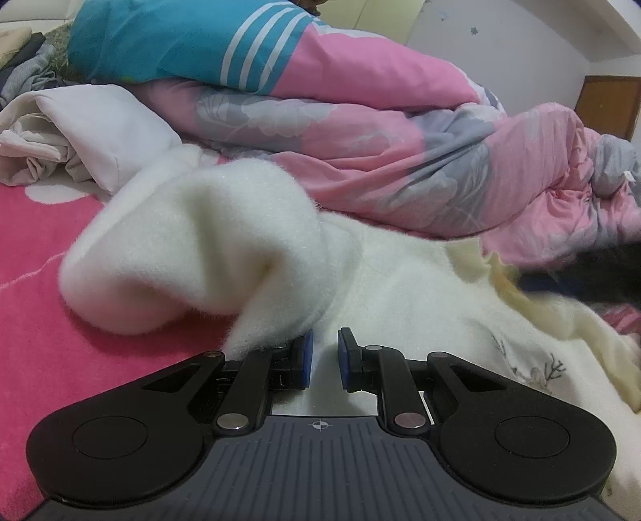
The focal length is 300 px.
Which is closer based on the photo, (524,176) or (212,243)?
(212,243)

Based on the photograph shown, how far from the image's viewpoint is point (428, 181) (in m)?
0.316

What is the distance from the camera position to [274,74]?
0.303 meters

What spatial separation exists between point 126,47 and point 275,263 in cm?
43.1

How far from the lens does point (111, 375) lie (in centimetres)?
9.9

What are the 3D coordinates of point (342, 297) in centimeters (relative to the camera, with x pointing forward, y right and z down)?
(19.4, 1.4, 2.2)

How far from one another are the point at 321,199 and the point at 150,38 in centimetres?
32.4

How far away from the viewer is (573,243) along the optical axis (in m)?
0.331

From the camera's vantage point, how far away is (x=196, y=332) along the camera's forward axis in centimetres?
13.2

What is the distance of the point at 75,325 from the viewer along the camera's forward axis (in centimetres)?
10.7

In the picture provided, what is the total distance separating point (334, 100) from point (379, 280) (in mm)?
250

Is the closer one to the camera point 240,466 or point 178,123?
point 240,466

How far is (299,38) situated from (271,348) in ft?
1.179

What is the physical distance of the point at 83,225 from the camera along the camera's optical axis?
0.168 metres

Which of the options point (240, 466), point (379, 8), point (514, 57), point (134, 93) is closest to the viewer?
point (240, 466)

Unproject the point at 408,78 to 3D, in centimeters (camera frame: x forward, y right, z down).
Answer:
(35.9, 12.4, -26.5)

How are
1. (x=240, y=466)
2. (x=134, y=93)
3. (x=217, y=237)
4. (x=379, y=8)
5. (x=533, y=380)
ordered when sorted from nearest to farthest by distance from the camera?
(x=240, y=466) → (x=217, y=237) → (x=533, y=380) → (x=134, y=93) → (x=379, y=8)

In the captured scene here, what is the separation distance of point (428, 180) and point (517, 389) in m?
0.290

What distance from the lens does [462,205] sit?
342 millimetres

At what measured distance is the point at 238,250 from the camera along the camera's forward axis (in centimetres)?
9.6

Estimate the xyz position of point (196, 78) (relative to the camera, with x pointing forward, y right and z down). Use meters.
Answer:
(0.304, -0.159, -0.234)

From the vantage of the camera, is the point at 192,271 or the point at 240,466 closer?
the point at 240,466

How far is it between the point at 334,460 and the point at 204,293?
7.6 cm
